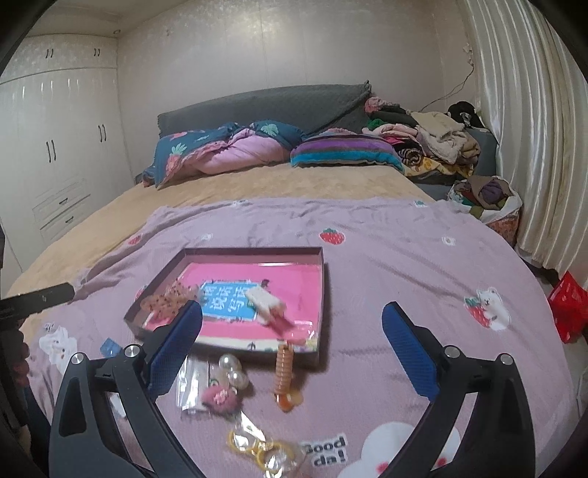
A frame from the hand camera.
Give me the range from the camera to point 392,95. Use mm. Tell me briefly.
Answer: The camera is 1701 millimeters from point 392,95.
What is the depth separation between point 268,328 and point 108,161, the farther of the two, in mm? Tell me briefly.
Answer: Roughly 1582 millimeters farther from the camera.
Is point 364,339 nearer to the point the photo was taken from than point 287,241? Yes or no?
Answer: yes
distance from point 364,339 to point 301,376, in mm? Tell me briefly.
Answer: Looks like 96 millimeters.
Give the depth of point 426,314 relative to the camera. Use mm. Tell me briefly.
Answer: I'd say 282 millimeters.
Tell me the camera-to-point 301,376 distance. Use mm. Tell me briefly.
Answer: Close to 234 millimeters.
